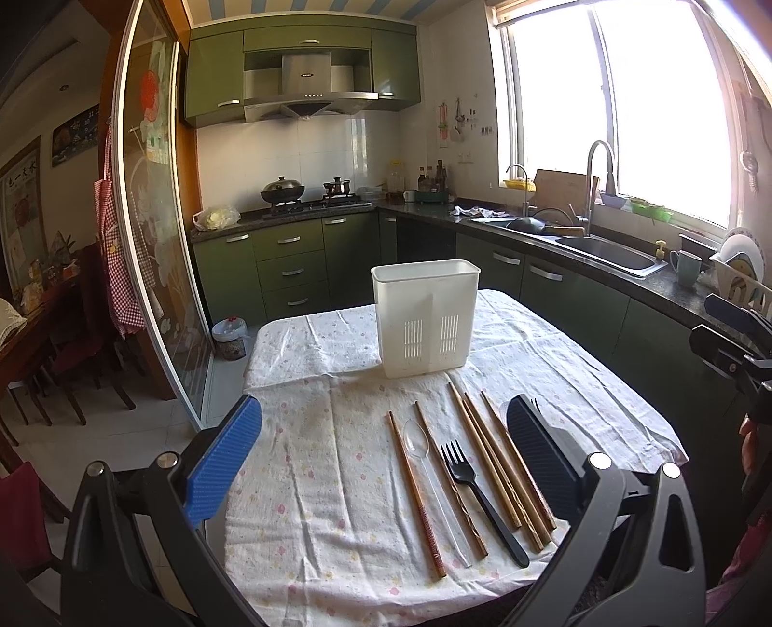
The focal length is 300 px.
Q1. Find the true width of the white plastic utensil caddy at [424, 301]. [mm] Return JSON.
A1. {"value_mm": 139}

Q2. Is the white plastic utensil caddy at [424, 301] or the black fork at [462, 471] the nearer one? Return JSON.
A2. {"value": "black fork"}

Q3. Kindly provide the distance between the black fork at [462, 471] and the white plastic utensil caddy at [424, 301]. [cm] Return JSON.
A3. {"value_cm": 21.9}

